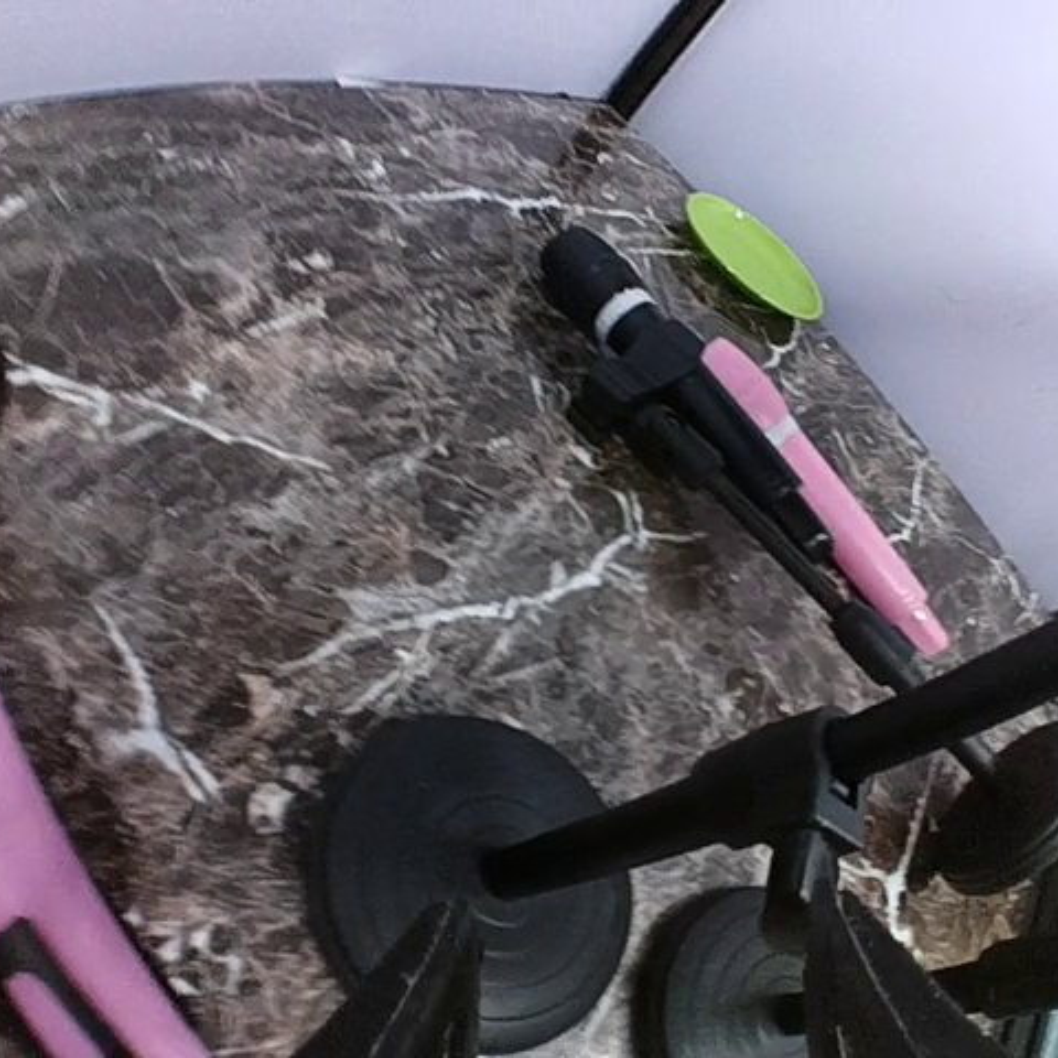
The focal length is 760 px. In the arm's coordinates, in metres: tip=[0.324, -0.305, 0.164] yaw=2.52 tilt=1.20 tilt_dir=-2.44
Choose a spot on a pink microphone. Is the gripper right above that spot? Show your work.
Pink microphone: at (867, 556)
Where the gripper would land: (374, 991)
Gap right in the image ≈ 0.239 m
Gap up in the image ≈ 0.251 m
Image right, in the arm's axes = (cos(yaw), sin(yaw)) = (cos(2.52), sin(2.52)) = (-0.813, 0.582)
Image up, in the arm's axes = (-sin(yaw), cos(yaw)) = (-0.582, -0.813)
Move = gap right × image right + gap up × image up = 0.239 × (-0.813, 0.582) + 0.251 × (-0.582, -0.813) = (-0.340, -0.065) m
New position = tip + move = (0.324, -0.305) + (-0.340, -0.065) = (-0.016, -0.370) m
Distance to move = √((-0.340)² + (-0.065)²) = 0.346 m
Lined up (within 0.02 m)? 0.346 ≥ 0.02, so no
